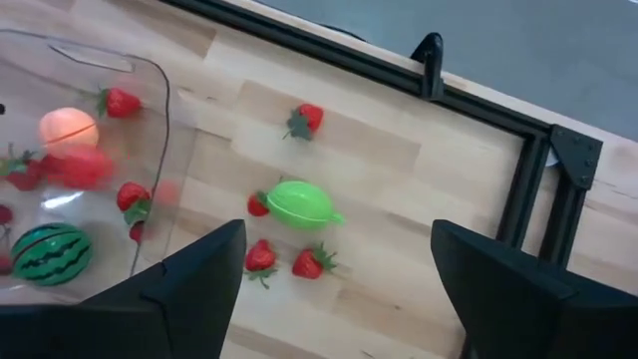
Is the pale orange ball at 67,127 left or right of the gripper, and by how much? 26.3 centimeters left.
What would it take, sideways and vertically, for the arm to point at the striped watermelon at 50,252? 25.9 centimeters left; 11.4 centimeters down.
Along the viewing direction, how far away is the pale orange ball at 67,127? 32.4 centimeters.
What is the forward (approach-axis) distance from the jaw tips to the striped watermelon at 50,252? 15.9 centimeters.
